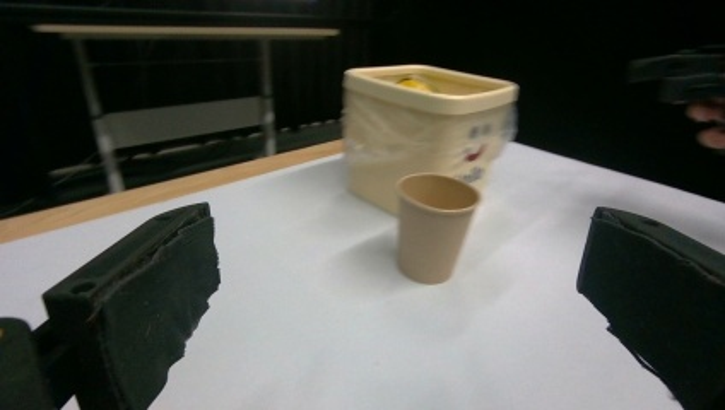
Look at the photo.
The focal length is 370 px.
<question>Could you estimate how far the bin @ (x=428, y=128) is from the camera? Give it in inches.</question>
<answer>Roughly 14 in.</answer>
<question>What depth would a depth sensor at the camera report for the spot at (x=229, y=70)? Give it in inches.</question>
<answer>Roughly 79 in.</answer>
<question>Which one is closer up, the spot at (x=286, y=79) or the cup @ (x=435, y=226)?</question>
<answer>The cup @ (x=435, y=226).</answer>
